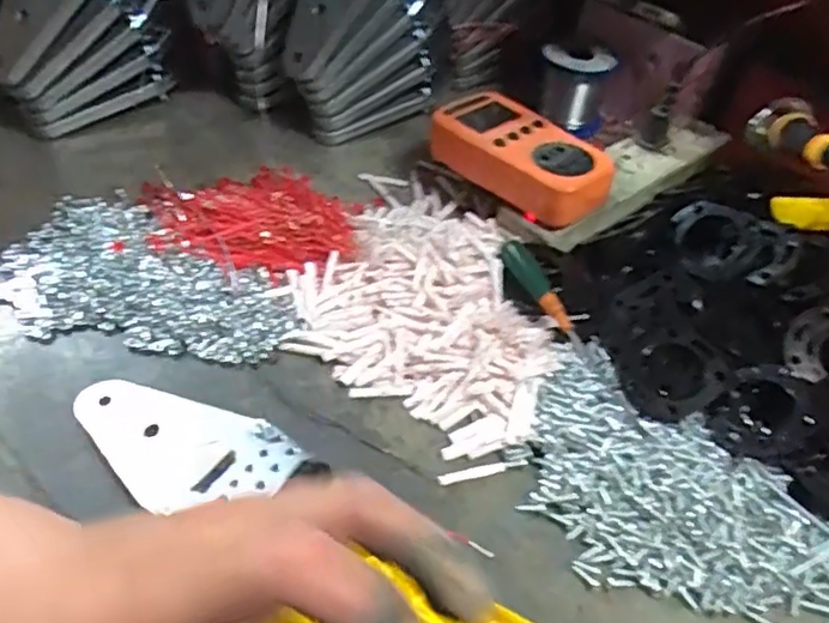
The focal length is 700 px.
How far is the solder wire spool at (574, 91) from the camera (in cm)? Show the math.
Edges: (581, 43), (581, 138)
Actual size: about 7.8 cm
Size in the image = 138 - 43 = 95 px
Distance = focal length * actual size / size in the image = 700 * 7.8 / 95 = 57.5 cm
